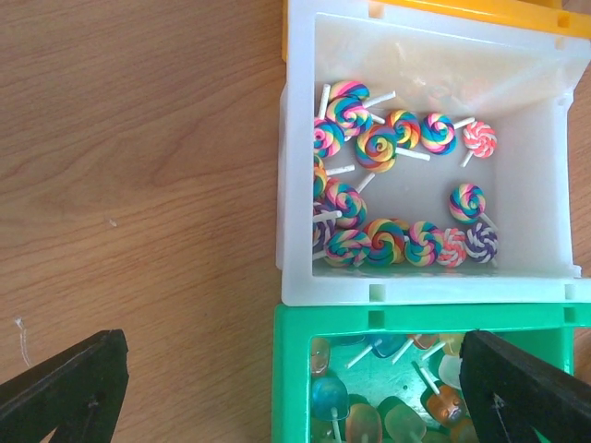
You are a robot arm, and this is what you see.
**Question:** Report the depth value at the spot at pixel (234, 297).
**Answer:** Approx. 20.0 centimeters

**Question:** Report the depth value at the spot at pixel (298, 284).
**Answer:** Approx. 12.8 centimeters

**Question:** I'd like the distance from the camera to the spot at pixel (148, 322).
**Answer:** Approx. 19.0 centimeters

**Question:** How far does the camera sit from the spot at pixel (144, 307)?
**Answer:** Approx. 19.0 centimeters

